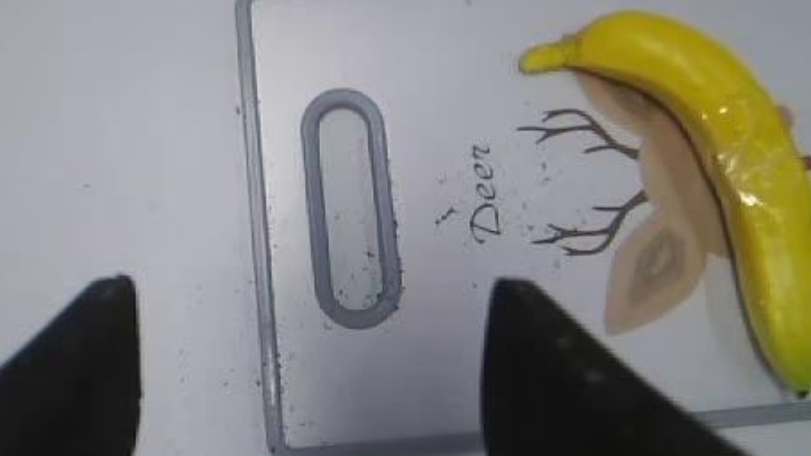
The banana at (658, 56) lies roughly 311 millimetres from the fingertips.
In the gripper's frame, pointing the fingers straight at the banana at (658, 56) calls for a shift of 154 millimetres to the right and 39 millimetres down.
